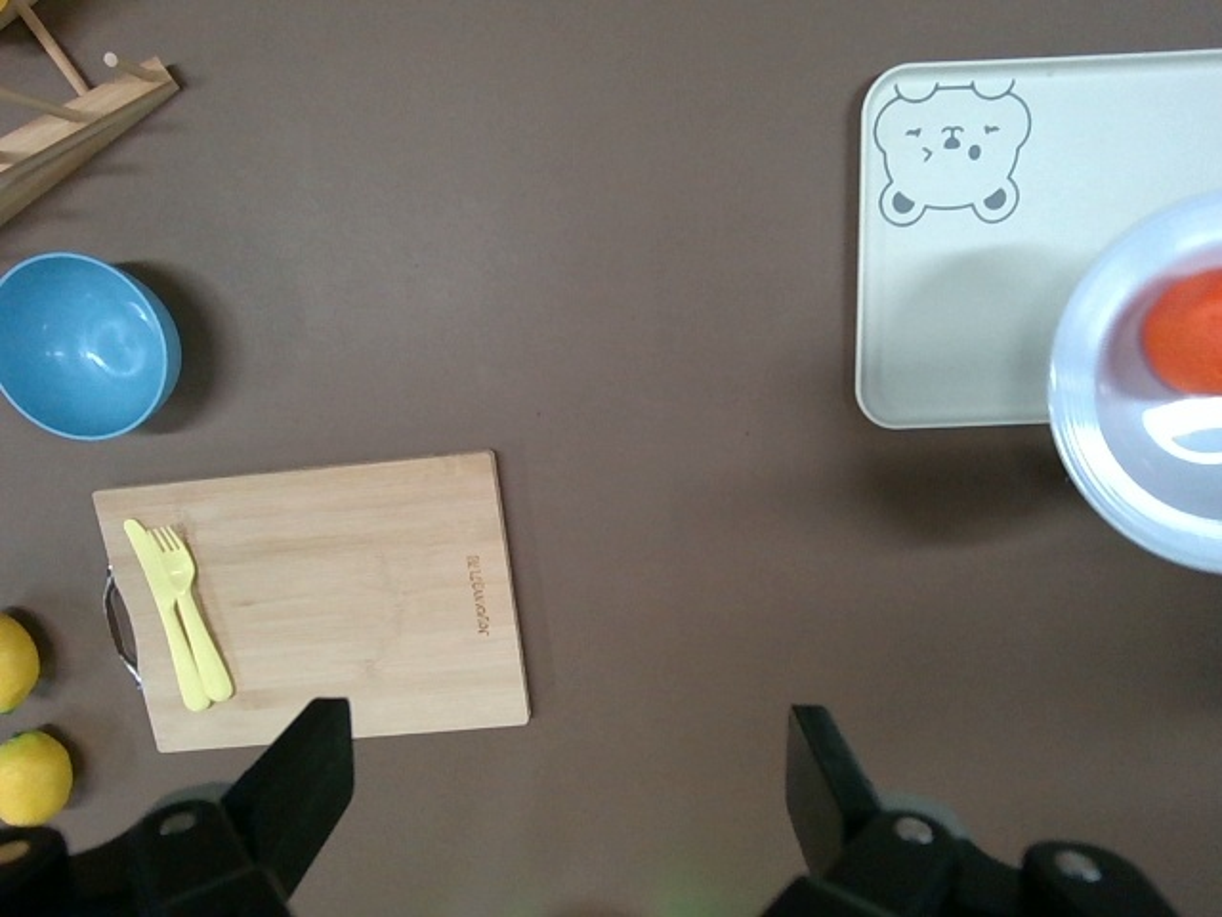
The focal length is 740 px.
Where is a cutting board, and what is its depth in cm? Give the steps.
Location: (354, 581)
Edges: (133, 624), (511, 587)
Apparent span = √((511 − 133)² + (624 − 587)²) = 380 px
Real span ≈ 32.4 cm
Depth = focal length × real span ÷ apparent span = 740 × 32.4 ÷ 380 = 63.1 cm
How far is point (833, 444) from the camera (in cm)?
59.6
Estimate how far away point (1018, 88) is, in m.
0.539
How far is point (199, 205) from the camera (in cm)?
56.3
